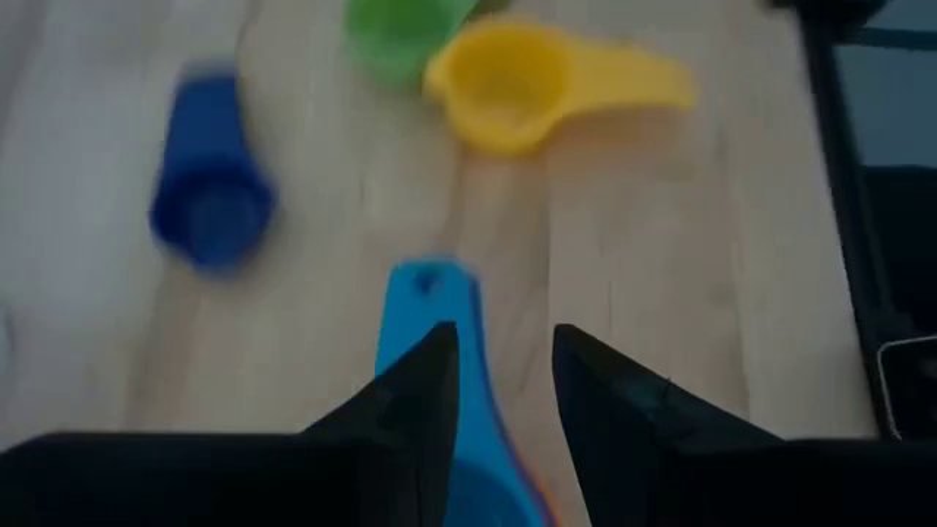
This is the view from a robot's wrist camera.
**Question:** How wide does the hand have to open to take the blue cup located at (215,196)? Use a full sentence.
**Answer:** The true width of the blue cup located at (215,196) is 5.2 cm.

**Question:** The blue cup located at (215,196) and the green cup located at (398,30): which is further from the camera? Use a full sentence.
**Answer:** Of the blue cup located at (215,196) and the green cup located at (398,30), the camera is farther from the green cup.

